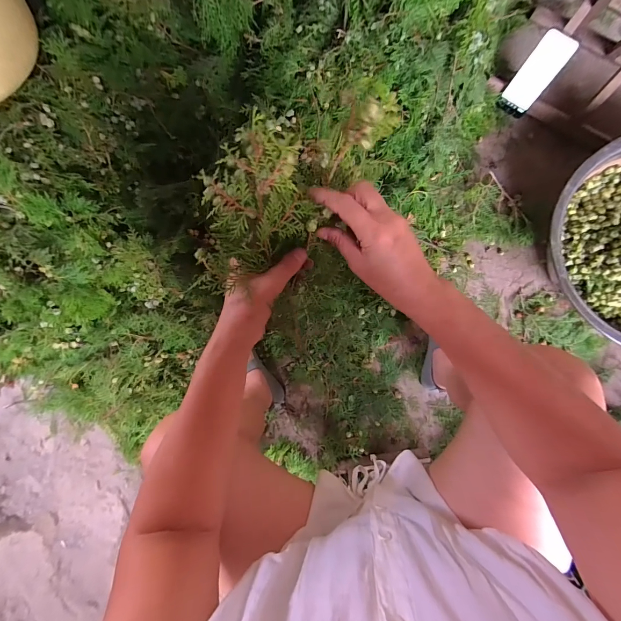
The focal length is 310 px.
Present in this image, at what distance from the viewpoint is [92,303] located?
2.375 ft

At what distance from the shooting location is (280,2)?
64.9 cm

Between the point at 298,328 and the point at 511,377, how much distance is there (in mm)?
564

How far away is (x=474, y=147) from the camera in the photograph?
0.771 meters

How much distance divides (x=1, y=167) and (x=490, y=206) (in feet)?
3.455

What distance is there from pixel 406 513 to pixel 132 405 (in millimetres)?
656

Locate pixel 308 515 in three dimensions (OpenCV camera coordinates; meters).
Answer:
(-0.003, 0.287, 0.432)

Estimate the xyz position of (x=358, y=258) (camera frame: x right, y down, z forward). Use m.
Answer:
(0.046, -0.050, 0.296)

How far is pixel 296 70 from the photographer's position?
2.103 feet

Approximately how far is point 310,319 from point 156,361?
0.395 m

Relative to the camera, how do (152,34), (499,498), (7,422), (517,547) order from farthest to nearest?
(7,422)
(152,34)
(499,498)
(517,547)

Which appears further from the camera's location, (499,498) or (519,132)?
(519,132)

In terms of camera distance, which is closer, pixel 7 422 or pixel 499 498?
pixel 499 498

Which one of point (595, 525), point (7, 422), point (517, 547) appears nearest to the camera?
point (595, 525)

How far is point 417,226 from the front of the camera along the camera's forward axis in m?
0.774

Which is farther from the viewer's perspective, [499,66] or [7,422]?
[7,422]

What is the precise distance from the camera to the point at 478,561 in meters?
0.257

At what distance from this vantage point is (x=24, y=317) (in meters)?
0.723

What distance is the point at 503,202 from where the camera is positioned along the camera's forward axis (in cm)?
74.9

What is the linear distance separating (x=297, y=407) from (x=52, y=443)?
70.3 cm

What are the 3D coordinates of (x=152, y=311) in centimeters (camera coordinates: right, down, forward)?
(-38.6, 0.2, 75.8)

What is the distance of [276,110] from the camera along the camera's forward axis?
0.652 meters

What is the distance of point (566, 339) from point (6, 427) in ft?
4.895
